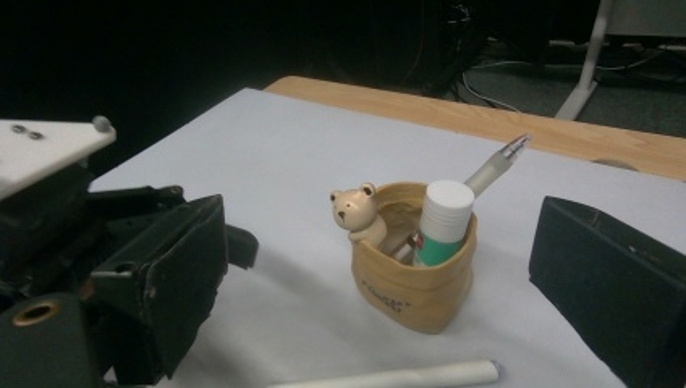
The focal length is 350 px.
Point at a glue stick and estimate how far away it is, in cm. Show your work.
Position in the image: (448, 198)
Opposite edges: (419, 220), (465, 230)
Span in the image = √((465 − 419)² + (230 − 220)²) = 47 px
Real span ≈ 2.5 cm
Depth = focal length × real span / span in the image = 350 × 2.5 / 47 = 18.6 cm
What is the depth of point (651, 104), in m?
1.349
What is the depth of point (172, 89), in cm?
107.5
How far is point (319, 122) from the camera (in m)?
0.484
